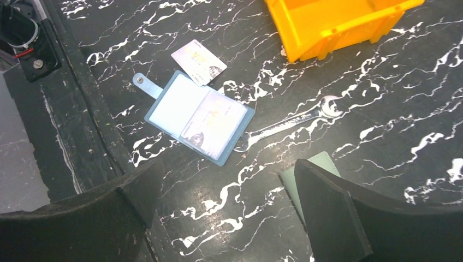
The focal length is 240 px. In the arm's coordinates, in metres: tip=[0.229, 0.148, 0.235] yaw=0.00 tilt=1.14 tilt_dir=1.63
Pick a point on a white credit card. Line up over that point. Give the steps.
White credit card: pixel (201, 65)
Where the gripper would land: (246, 183)
Offset right in the image ~ -0.073 m
Offset up in the image ~ 0.200 m
Image right, in the arm's axes = (cos(yaw), sin(yaw)) = (cos(0.00), sin(0.00)) = (1.000, 0.000)
Image up, in the arm's axes = (-sin(yaw), cos(yaw)) = (0.000, 1.000)
Move = offset right * image right + offset up * image up = -0.073 * (1.000, 0.000) + 0.200 * (0.000, 1.000) = (-0.073, 0.200) m
New position = tip + move = (0.229, 0.148) + (-0.073, 0.200) = (0.156, 0.348) m
Length of the move = sqrt((-0.073)**2 + 0.200**2) = 0.213 m
Lined up to begin with (within 0.02 m)? 0.213 >= 0.02, so no
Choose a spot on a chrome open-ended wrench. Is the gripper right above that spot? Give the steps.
Chrome open-ended wrench: pixel (325, 110)
Where the gripper would land: (246, 183)
Offset right in the image ~ 0.126 m
Offset up in the image ~ 0.108 m
Image right, in the arm's axes = (cos(yaw), sin(yaw)) = (cos(0.00), sin(0.00)) = (1.000, 0.000)
Image up, in the arm's axes = (-sin(yaw), cos(yaw)) = (0.000, 1.000)
Move = offset right * image right + offset up * image up = 0.126 * (1.000, 0.000) + 0.108 * (0.000, 1.000) = (0.126, 0.108) m
New position = tip + move = (0.229, 0.148) + (0.126, 0.108) = (0.355, 0.256) m
Length of the move = sqrt(0.126**2 + 0.108**2) = 0.166 m
Lined up (within 0.02 m)? 0.166 >= 0.02, so no
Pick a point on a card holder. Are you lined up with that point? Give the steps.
Card holder: pixel (179, 112)
Where the gripper would land: (246, 183)
Offset right in the image ~ -0.108 m
Offset up in the image ~ 0.115 m
Image right, in the arm's axes = (cos(yaw), sin(yaw)) = (cos(0.00), sin(0.00)) = (1.000, 0.000)
Image up, in the arm's axes = (-sin(yaw), cos(yaw)) = (0.000, 1.000)
Move = offset right * image right + offset up * image up = -0.108 * (1.000, 0.000) + 0.115 * (0.000, 1.000) = (-0.108, 0.115) m
New position = tip + move = (0.229, 0.148) + (-0.108, 0.115) = (0.121, 0.263) m
Length of the move = sqrt((-0.108)**2 + 0.115**2) = 0.158 m
Lined up (within 0.02 m)? 0.158 >= 0.02, so no
